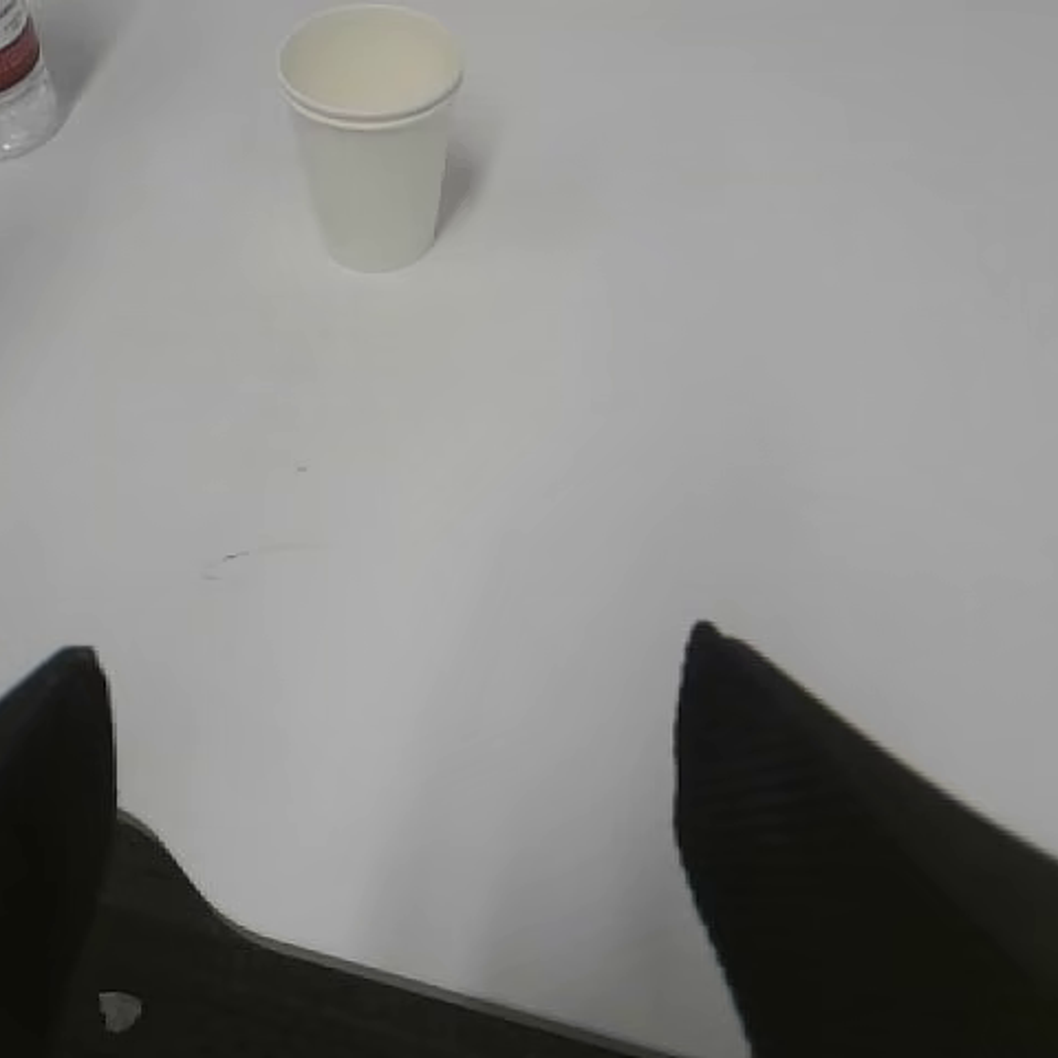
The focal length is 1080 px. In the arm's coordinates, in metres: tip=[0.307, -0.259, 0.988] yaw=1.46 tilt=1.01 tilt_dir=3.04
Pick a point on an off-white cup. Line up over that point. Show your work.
Off-white cup: at (371, 76)
Going straight down, the gripper lands at: (392, 1018)
Offset right in the image ≈ -0.004 m
Offset up in the image ≈ 0.353 m
Image right, in the arm's axes = (cos(yaw), sin(yaw)) = (cos(1.46), sin(1.46)) = (0.111, 0.994)
Image up, in the arm's axes = (-sin(yaw), cos(yaw)) = (-0.994, 0.111)
Move = offset right × image right + offset up × image up = -0.004 × (0.111, 0.994) + 0.353 × (-0.994, 0.111) = (-0.351, 0.035) m
New position = tip + move = (0.307, -0.259) + (-0.351, 0.035) = (-0.044, -0.224) m
Length of the move = √((-0.351)² + 0.035²) = 0.353 m
Lined up before moving (within 0.02 m)? 0.353 ≥ 0.02, so no
